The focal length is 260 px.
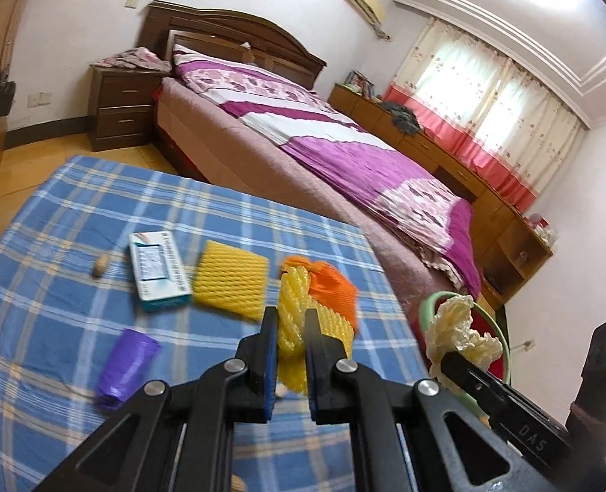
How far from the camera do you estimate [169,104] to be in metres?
1.192

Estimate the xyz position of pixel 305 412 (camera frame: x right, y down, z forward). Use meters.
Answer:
(0.003, 0.153, 0.207)

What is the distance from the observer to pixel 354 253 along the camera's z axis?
45.2cm

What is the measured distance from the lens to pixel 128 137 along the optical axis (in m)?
1.275

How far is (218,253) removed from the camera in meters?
0.275

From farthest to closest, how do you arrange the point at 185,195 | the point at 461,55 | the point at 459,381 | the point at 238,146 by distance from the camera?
the point at 461,55 → the point at 238,146 → the point at 185,195 → the point at 459,381

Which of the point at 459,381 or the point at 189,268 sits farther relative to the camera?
the point at 189,268

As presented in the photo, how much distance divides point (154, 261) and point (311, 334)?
20.0cm

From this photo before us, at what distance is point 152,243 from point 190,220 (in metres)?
0.086

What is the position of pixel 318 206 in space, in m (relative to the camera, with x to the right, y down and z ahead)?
(0.051, -0.131, 0.867)

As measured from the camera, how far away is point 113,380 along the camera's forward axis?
0.436 feet

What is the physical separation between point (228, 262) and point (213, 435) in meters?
0.236

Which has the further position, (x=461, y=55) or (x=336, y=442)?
(x=461, y=55)

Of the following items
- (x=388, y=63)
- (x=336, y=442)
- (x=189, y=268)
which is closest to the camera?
(x=336, y=442)

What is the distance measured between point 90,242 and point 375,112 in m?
3.358

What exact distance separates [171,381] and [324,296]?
171mm

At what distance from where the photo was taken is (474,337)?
0.511 ft

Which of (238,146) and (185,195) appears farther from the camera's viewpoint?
(238,146)

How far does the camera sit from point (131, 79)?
103.0cm

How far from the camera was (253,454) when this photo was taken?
0.158 meters

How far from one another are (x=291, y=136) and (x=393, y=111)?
2.396 metres

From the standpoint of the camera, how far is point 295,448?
176 millimetres

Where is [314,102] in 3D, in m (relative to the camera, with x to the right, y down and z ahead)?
(0.117, -1.321, 2.171)
